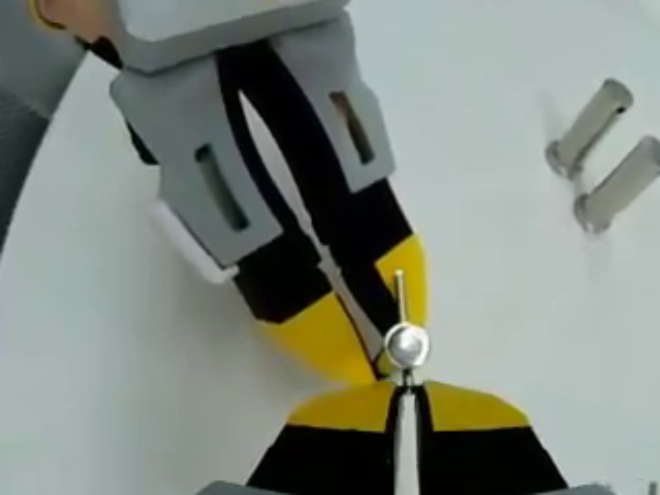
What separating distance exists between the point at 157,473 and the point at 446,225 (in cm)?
17.6

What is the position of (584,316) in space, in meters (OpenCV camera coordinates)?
(0.126, 0.038, 0.192)

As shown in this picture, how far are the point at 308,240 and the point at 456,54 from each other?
0.207 metres

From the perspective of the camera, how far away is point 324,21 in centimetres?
13.3

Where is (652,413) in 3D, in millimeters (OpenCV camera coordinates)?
(160, 93, 170)

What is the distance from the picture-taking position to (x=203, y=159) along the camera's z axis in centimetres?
11.8

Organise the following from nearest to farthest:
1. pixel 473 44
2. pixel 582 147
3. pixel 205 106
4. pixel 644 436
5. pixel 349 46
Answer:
pixel 205 106 < pixel 349 46 < pixel 644 436 < pixel 582 147 < pixel 473 44

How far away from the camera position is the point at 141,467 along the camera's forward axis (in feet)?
0.504

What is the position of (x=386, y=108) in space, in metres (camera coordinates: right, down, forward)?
(0.032, -0.080, 0.240)

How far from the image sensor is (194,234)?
11.5cm

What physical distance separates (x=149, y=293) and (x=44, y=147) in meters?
0.118

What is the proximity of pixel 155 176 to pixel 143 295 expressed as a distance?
0.207 ft

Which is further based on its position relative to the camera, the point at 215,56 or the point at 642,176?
the point at 642,176

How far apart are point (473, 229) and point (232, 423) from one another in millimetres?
145

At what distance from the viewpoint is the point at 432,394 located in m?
0.108

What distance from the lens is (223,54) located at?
0.389 feet

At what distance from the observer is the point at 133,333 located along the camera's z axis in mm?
177

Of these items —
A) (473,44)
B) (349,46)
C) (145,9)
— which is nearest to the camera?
(145,9)

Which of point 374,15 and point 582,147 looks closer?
point 582,147

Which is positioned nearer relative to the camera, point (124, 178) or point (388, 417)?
point (388, 417)

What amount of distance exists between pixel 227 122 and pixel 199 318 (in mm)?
96

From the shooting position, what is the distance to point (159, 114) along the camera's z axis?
10.9cm

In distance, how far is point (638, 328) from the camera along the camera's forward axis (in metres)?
0.190
